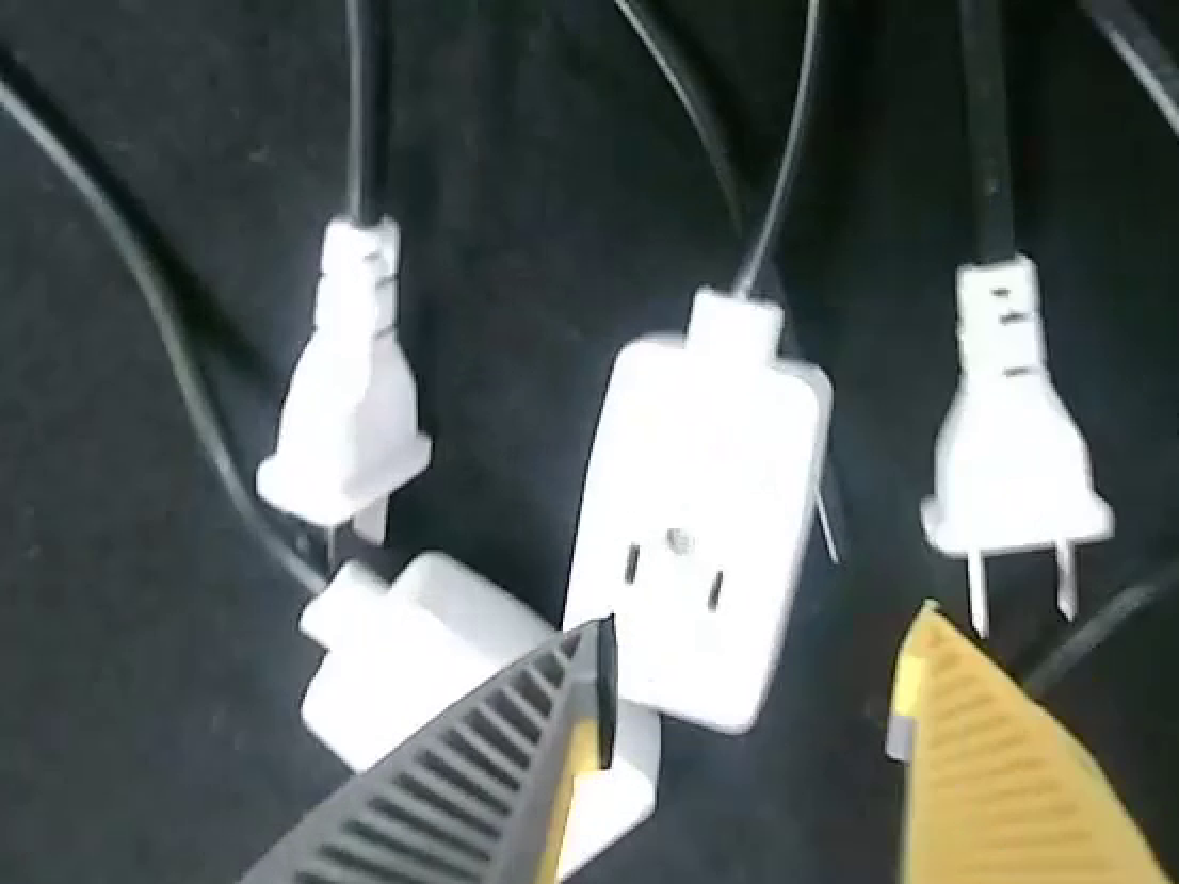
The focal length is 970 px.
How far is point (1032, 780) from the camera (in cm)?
9.7
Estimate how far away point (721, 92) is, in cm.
12.9
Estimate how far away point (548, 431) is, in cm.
14.4
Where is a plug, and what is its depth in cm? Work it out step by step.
Pixel: (1011, 459)
Edges: (936, 467), (1074, 424)
Size in pixels = sqrt((1074 - 936)**2 + (467 - 424)**2) = 145 px
Real size ~ 1.8 cm
Depth = focal length * real size / size in pixels = 970 * 1.8 / 145 = 12.0 cm
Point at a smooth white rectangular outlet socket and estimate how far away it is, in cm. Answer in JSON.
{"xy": [418, 644], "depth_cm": 13.6}
